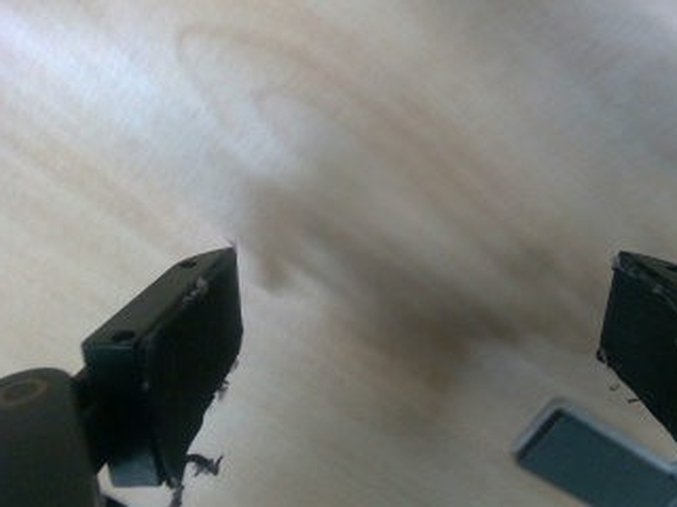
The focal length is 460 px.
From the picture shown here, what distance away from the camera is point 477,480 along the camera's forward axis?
0.129 metres

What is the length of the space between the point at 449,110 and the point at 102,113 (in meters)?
0.080

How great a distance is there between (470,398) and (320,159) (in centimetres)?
7.4

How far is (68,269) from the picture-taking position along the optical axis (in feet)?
0.406

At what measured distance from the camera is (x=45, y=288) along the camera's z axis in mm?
126

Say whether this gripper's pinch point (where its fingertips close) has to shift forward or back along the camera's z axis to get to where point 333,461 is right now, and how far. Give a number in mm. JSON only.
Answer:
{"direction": "forward", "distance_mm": 20}

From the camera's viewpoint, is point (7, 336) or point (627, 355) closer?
point (627, 355)

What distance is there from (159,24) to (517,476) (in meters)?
0.148

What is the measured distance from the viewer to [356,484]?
133mm

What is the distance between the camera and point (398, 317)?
11.7 centimetres

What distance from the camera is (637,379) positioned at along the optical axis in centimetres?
8.1

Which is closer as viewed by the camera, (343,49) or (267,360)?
(343,49)

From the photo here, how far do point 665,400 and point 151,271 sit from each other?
11.6cm

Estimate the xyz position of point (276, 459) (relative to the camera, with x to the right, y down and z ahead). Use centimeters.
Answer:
(-1.8, 5.9, 13.3)

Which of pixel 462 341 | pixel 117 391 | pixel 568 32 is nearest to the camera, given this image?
pixel 117 391

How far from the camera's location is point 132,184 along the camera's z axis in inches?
4.54

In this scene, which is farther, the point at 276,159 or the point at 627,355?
the point at 276,159

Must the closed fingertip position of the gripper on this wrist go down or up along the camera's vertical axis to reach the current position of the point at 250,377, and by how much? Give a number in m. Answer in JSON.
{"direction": "down", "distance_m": 0.025}

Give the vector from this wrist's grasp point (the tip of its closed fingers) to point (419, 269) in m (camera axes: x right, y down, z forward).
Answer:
(0.002, -0.005, 0.002)

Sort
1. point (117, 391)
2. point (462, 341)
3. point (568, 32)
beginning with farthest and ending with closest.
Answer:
point (462, 341), point (568, 32), point (117, 391)

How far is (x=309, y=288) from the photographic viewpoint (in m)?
0.118

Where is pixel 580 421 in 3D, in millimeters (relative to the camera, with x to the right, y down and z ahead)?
(66, 46, 120)

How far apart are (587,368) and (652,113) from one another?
6.5cm

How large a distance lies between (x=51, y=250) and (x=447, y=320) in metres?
0.103

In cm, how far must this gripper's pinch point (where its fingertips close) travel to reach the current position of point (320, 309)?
2.4

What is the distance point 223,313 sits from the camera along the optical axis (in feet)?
0.291

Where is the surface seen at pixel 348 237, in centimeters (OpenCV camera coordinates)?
(0.3, -0.4, 11.3)
